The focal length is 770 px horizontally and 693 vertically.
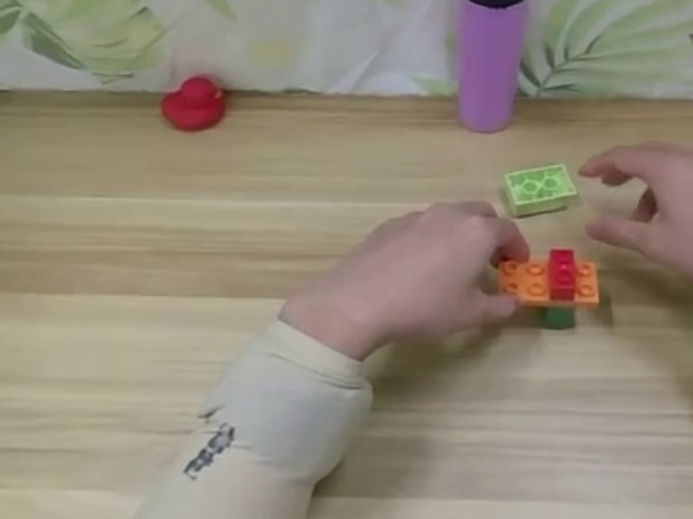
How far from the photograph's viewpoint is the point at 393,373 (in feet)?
1.743

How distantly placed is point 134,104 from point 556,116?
363 millimetres

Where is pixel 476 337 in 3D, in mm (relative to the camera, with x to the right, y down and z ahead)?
(88, 58, 533)

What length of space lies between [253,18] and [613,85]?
0.301 m

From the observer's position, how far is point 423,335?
42.7 centimetres

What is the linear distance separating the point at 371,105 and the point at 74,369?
325mm

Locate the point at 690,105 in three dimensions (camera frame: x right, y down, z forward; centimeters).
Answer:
(29.5, -14.5, 62.7)

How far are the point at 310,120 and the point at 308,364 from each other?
32.4cm

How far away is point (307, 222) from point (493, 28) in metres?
0.210

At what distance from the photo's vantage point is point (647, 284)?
54.6cm

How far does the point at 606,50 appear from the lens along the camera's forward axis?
573 mm

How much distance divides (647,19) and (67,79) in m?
0.488

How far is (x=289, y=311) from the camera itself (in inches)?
16.60

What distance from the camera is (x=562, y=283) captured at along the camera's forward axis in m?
0.483

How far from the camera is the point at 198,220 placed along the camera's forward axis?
591mm

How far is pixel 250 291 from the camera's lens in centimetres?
57.7

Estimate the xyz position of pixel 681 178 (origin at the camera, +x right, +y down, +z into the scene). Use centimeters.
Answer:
(19.3, -5.0, 42.6)

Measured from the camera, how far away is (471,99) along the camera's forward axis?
1.964 feet
